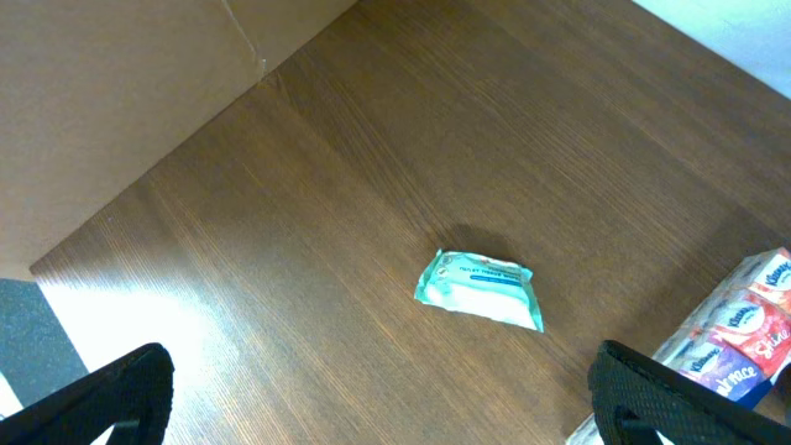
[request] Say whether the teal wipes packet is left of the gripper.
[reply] No
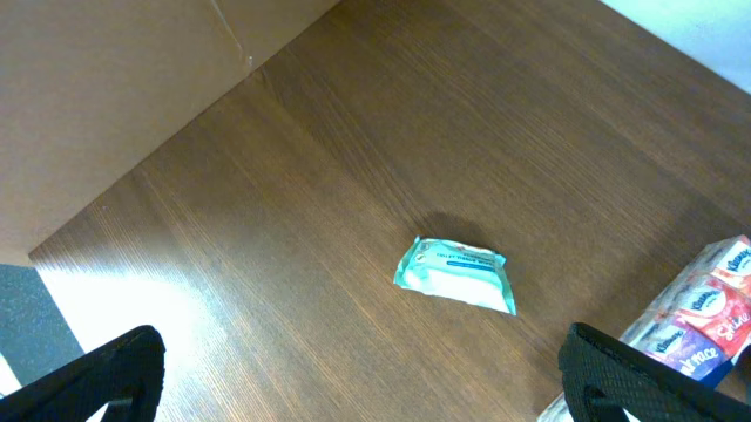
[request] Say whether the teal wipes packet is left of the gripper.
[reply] No
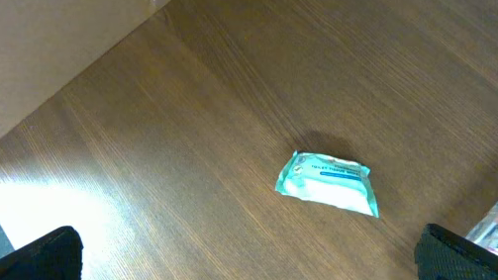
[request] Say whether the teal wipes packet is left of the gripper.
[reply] No
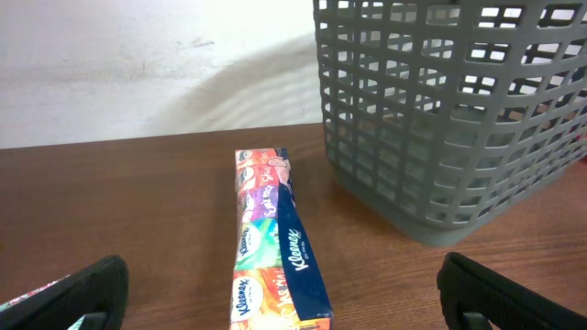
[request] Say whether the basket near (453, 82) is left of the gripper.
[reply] No
